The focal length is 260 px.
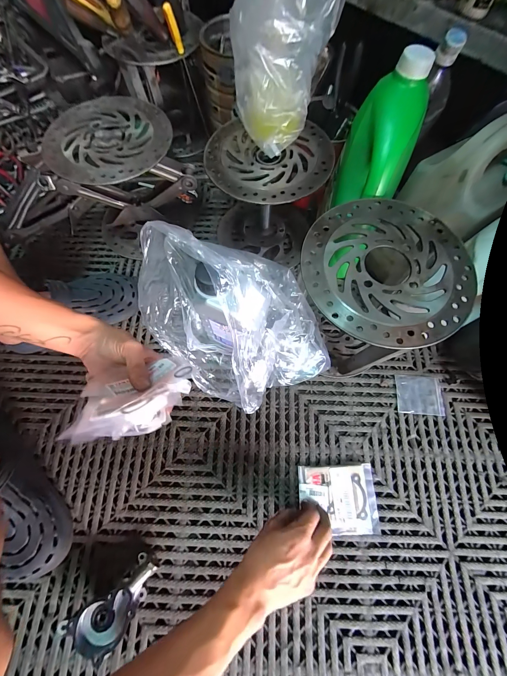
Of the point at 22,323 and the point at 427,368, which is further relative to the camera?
the point at 427,368

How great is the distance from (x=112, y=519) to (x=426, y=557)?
51.2 centimetres

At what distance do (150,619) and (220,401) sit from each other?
328 millimetres

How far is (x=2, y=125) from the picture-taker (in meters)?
0.687

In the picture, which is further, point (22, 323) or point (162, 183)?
point (162, 183)

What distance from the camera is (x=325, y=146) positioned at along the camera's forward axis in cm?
44.2

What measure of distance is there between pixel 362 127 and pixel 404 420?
0.498m

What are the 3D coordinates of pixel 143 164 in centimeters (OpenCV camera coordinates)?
(-18.1, -28.5, 42.4)

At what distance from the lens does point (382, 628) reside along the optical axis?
0.384 meters

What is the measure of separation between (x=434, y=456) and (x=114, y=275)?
69.7 cm

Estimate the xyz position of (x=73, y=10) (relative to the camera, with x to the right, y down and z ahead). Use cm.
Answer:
(-34.2, -62.4, 49.2)

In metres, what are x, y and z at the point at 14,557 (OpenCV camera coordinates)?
(-0.339, 0.312, 0.367)

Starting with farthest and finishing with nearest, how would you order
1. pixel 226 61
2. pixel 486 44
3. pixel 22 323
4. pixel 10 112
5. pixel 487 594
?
pixel 10 112 → pixel 226 61 → pixel 487 594 → pixel 486 44 → pixel 22 323

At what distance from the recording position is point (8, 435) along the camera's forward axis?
16.37 inches

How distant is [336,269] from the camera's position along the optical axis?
0.326 m

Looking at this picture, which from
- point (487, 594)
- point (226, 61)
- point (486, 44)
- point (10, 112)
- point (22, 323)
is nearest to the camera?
point (22, 323)

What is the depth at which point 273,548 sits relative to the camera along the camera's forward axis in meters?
0.337

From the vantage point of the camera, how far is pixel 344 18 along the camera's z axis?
18.10 inches

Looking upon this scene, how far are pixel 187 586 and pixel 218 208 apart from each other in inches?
29.32

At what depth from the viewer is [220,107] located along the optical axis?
576 mm

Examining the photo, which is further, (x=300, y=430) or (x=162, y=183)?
(x=162, y=183)

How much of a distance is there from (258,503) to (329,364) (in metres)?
0.264

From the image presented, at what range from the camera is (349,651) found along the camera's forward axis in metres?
0.375
